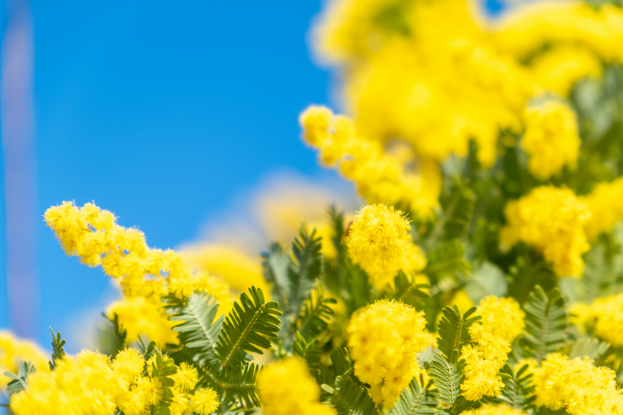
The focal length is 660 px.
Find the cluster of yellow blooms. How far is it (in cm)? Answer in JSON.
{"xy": [128, 255], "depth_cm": 18.0}
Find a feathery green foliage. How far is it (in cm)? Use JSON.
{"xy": [247, 328], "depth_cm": 17.2}
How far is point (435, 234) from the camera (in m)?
0.264
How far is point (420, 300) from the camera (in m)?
0.195
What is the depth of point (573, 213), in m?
0.223
